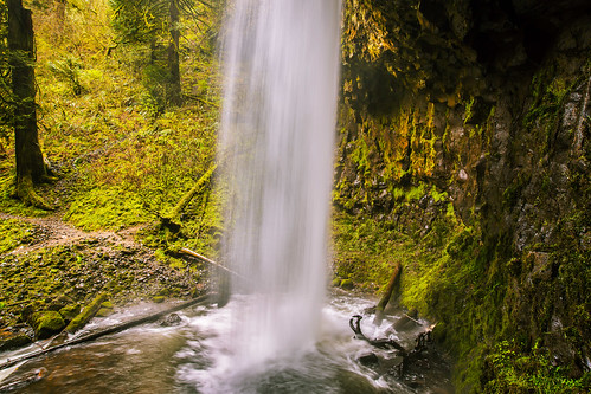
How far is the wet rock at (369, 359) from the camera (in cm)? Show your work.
Edges: (357, 359), (379, 359)
True size ≈ 36.0 cm
Apparent size = 379 − 357 = 22 px
Focal length ≈ 320 px
Distance from the camera = focal length × true size / apparent size = 320 × 36.0 / 22 = 523.6 cm
